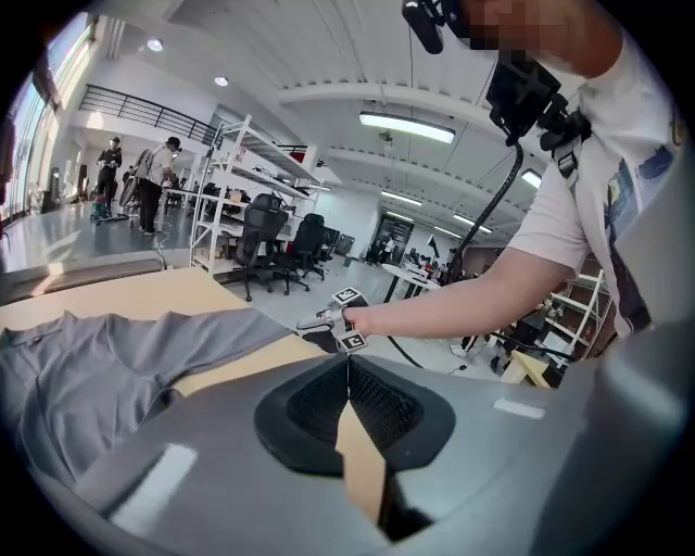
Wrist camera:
In camera coordinates, point (319, 286) has a depth of 288cm.
Point (192, 251) appears at a camera distance of 173cm.
Of point (345, 287) and point (351, 215), the more distant from the viewpoint is point (351, 215).
For point (395, 415) versus point (236, 319), closer to the camera is point (395, 415).
The camera sees point (261, 200) at a depth of 143cm.
The segment joining point (319, 286) and point (345, 287) has a length of 61cm.
From point (395, 415) to point (351, 215) it is 522cm.
